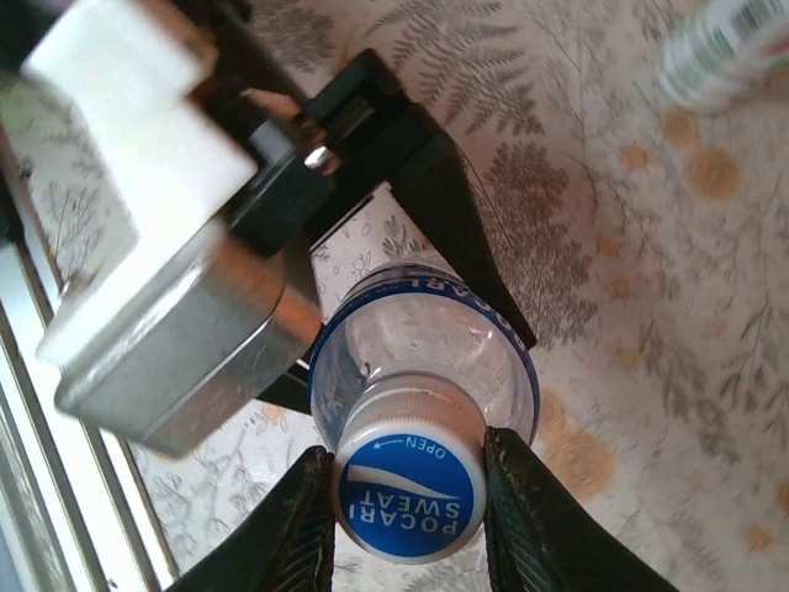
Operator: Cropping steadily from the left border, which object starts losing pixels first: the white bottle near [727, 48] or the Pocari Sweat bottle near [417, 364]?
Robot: the Pocari Sweat bottle
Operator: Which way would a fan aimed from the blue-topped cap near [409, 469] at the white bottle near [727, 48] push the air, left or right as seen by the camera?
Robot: right
